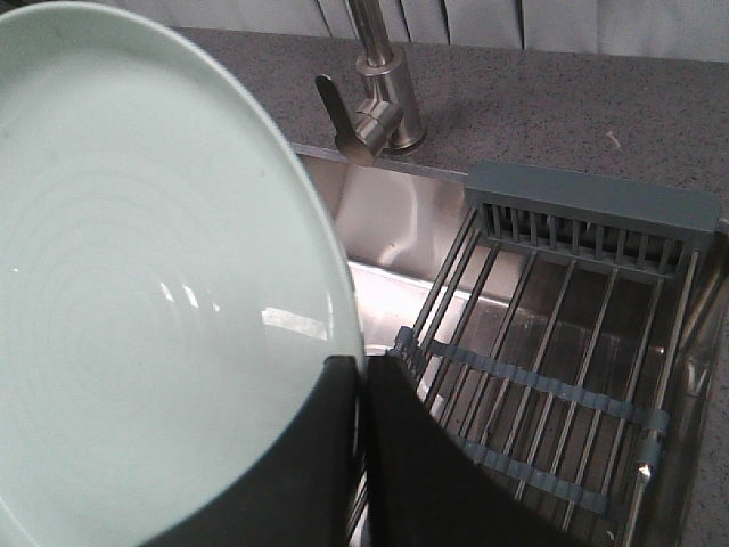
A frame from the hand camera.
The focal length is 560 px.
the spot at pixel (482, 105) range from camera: 55.6 centimetres
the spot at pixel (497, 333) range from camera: 48.1 centimetres
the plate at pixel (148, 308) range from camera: 18.4 centimetres
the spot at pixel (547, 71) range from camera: 55.8 centimetres
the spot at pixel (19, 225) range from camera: 19.0 centimetres
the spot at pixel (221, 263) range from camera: 17.6 centimetres
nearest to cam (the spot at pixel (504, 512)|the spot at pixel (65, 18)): The spot at pixel (504, 512)
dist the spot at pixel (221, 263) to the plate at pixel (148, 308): 3.0 centimetres
